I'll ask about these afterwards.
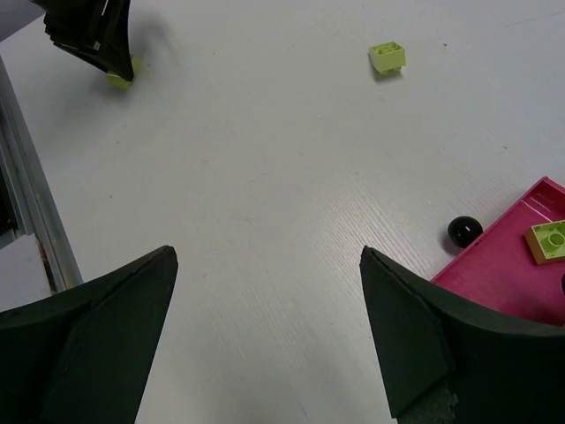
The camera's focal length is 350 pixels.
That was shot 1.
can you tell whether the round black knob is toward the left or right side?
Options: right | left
right
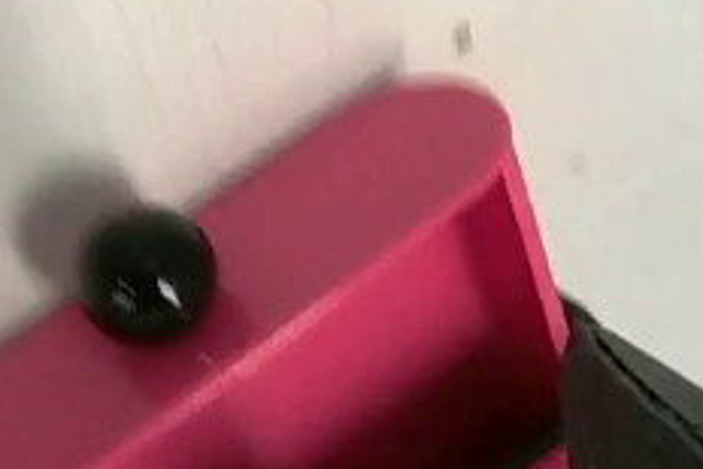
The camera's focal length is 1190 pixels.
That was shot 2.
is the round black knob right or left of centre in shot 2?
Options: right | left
left
